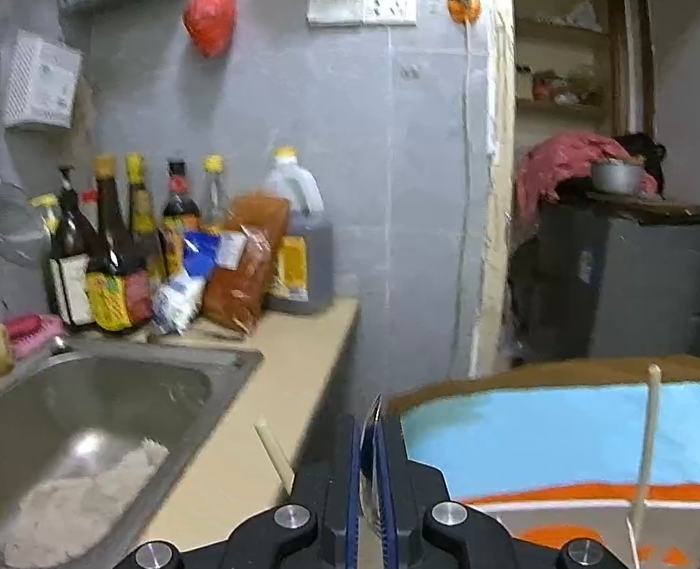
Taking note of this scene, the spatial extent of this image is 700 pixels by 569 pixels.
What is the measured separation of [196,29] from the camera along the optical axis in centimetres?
58.2

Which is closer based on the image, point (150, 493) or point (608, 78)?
point (150, 493)

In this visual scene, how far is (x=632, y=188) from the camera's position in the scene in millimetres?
1214

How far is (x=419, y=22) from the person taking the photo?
609mm

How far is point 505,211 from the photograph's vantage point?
69.5 centimetres

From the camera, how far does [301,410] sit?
0.43m

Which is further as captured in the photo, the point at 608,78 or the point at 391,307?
the point at 608,78

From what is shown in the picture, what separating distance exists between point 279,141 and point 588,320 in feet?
3.05

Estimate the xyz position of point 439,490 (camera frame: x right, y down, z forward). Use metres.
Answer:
(0.019, 0.043, 0.085)

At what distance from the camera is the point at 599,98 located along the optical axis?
1.70 meters

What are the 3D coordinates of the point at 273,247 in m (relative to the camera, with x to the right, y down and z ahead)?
(-0.108, -0.054, 0.624)

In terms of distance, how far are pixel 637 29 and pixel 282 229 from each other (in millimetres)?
1902

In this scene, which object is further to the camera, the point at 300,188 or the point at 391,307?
the point at 391,307

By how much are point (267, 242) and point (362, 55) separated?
33.5cm

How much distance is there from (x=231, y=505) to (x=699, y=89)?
175.1 centimetres

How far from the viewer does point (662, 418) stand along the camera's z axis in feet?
1.17

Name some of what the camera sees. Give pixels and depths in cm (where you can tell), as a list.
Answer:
- steel sink (83,434): 54.3 cm
- metal spoon (372,427)
- beige counter (255,449)

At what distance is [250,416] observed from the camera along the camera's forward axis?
0.42 meters
